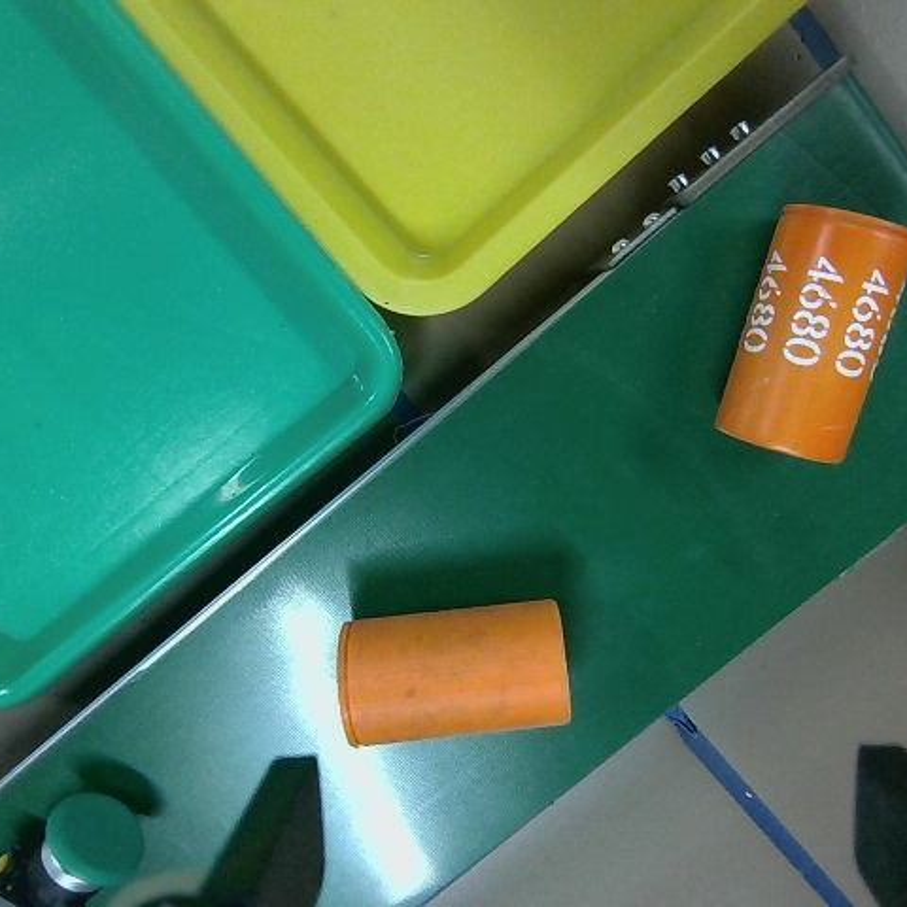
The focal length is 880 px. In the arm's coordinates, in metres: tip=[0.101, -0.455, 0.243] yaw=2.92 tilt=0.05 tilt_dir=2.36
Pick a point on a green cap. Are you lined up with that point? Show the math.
Green cap: pixel (91, 836)
Going straight down, the gripper lands at: (531, 542)
Gap right in the image ≈ -0.173 m
Gap up in the image ≈ -0.111 m
Image right, in the arm's axes = (cos(yaw), sin(yaw)) = (cos(2.92), sin(2.92)) = (-0.976, 0.220)
Image up, in the arm's axes = (-sin(yaw), cos(yaw)) = (-0.220, -0.976)
Move = gap right * image right + gap up * image up = -0.173 * (-0.976, 0.220) + (-0.111) * (-0.220, -0.976) = (0.193, 0.070) m
Target = tip + move = (0.101, -0.455) + (0.193, 0.070) = (0.294, -0.385) m
Length of the move = sqrt(0.193^2 + 0.070^2) = 0.205 m
Lined up (within 0.02 m)? 0.205 >= 0.02, so no
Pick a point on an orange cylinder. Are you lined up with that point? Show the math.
Orange cylinder: pixel (836, 273)
Going straight down, the gripper lands at: (531, 542)
Gap right in the image ≈ 0.102 m
Gap up in the image ≈ 0.097 m
Image right, in the arm's axes = (cos(yaw), sin(yaw)) = (cos(2.92), sin(2.92)) = (-0.976, 0.220)
Image up, in the arm's axes = (-sin(yaw), cos(yaw)) = (-0.220, -0.976)
Move = gap right * image right + gap up * image up = 0.102 * (-0.976, 0.220) + 0.097 * (-0.220, -0.976) = (-0.121, -0.072) m
Target = tip + move = (0.101, -0.455) + (-0.121, -0.072) = (-0.020, -0.527) m
Length of the move = sqrt((-0.121)^2 + (-0.072)^2) = 0.141 m
Lined up (within 0.02 m)? 0.141 >= 0.02, so no
